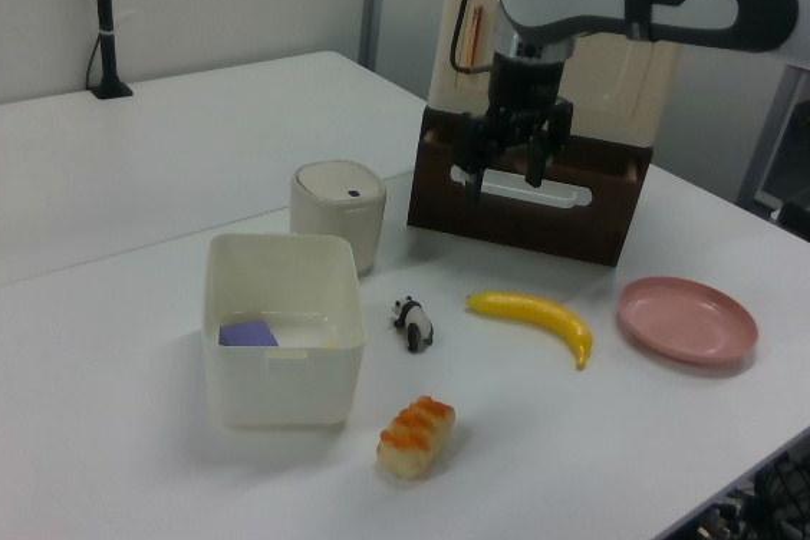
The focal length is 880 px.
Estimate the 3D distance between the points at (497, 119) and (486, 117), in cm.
1.3
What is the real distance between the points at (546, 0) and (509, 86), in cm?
18.8
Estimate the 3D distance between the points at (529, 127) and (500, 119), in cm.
4.6
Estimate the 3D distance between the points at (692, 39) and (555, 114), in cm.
32.4
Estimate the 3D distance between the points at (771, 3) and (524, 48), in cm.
29.2
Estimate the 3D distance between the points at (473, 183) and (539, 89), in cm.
12.6
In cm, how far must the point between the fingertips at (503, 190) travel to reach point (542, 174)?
5.0
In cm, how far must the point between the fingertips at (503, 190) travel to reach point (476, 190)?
5.1
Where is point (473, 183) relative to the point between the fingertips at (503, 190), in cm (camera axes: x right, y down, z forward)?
-4.1, -0.4, -4.3
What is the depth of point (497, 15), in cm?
89.9
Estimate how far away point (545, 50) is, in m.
0.881
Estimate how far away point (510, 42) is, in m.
0.889
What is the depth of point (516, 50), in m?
0.889
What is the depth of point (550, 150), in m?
1.005
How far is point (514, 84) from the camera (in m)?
0.912
